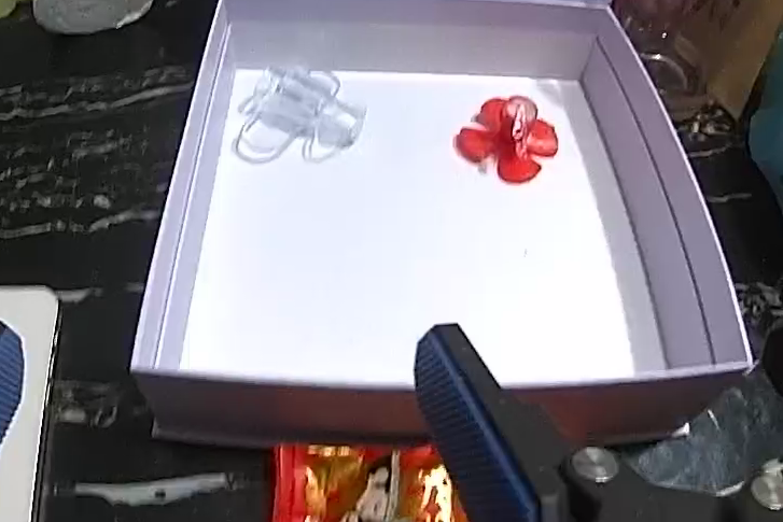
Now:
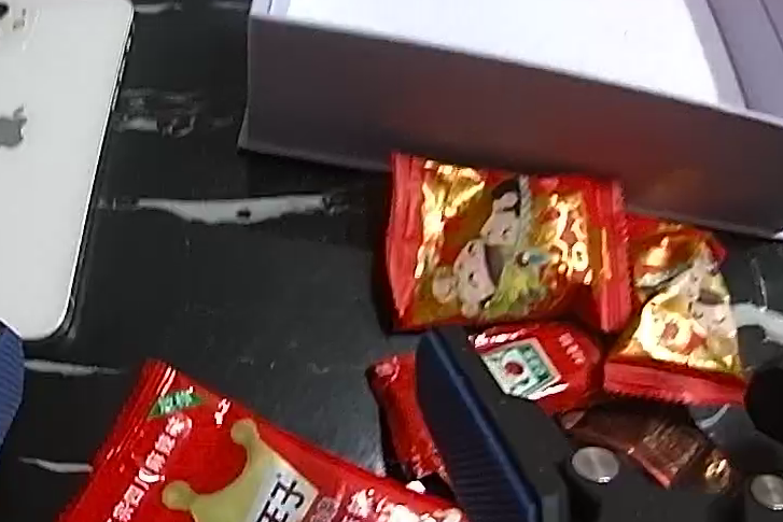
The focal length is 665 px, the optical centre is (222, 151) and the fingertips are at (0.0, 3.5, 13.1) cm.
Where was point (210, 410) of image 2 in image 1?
out of view
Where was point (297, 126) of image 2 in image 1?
[199, 422]
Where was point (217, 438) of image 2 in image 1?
out of view
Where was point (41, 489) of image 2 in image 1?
out of view
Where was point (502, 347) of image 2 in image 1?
out of view
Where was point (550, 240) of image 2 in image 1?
[415, 512]
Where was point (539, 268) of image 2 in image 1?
out of view
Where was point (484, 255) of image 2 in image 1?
out of view
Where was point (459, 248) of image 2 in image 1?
[338, 519]
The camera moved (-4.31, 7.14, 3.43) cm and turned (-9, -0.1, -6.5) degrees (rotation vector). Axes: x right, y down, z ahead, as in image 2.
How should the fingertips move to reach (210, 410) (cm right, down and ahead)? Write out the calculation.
Same point in image 1: out of view, so can't triangulate
Estimated depth ≈ 16.9 cm
Right of the camera ≈ -0.3 cm
Down from the camera ≈ 7.0 cm
Offset = (right, down, depth) - fingertips = (-0.3, 7.0, 16.9) - (0.0, 3.5, 13.1) = (-0.3, 3.5, 3.8) cm
If I closed now, would that point be between the fingertips? no
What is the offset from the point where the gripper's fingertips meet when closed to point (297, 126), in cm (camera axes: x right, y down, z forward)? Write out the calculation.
Same point in image 1: (199, 422)
Lens distortion: too large to triangulate
Estimated depth ≈ 21.4 cm
Right of the camera = (x - centre x) × depth / focal length = (297 - 222) × 21.4 / 665 = 2.4 cm
Down from the camera = (y - centre y) × depth / focal length = (126 - 151) × 21.4 / 665 = -0.8 cm
Offset = (right, down, depth) - fingertips = (2.4, -0.8, 21.4) - (0.0, 3.5, 13.1) = (2.4, -4.3, 8.3) cm
If I closed now, would that point be between the fingertips? no
